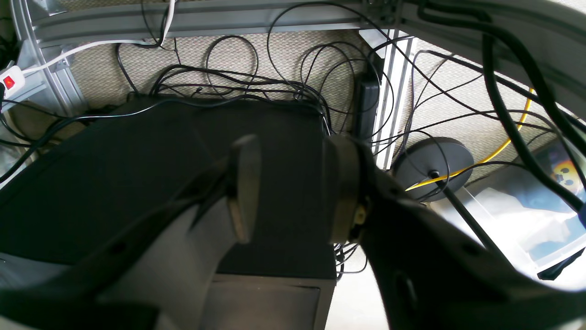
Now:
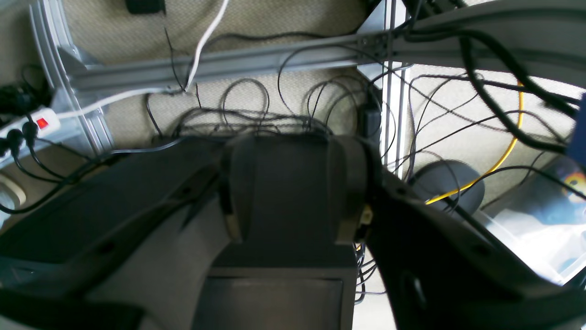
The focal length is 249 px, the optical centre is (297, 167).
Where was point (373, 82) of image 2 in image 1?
[375, 50]
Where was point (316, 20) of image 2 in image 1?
out of view
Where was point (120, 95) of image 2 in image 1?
[87, 45]
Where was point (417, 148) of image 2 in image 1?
[413, 125]
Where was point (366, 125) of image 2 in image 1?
[363, 98]
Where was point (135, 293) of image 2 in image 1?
on the gripper
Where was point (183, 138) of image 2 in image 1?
[162, 100]
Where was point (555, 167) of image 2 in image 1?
[548, 152]
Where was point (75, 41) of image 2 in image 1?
out of view
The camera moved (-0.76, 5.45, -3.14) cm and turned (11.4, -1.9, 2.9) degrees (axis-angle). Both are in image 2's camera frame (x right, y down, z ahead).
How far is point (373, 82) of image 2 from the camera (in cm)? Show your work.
Match in image 1: (375, 50)
Lens distortion: small
Without the rotation = (375, 50) rotated by (-11.4, 1.9, -2.9) degrees = (374, 101)
Parallax in y = 101 − 82 = 19 px
Pixels from centre = 101 − 167 = -66 px
Depth = (focal length × move down − pixels from centre × move ahead) / parallax = (249 × 5.45 − (-66) × (-3.14)) / 19 = (1357.05 − 207.24) / 19 = 1149.81 / 19 = 60.5 cm
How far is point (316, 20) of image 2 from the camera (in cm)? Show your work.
Match in image 1: out of view, so can't triangulate
Estimated depth ≈ 57.9 cm
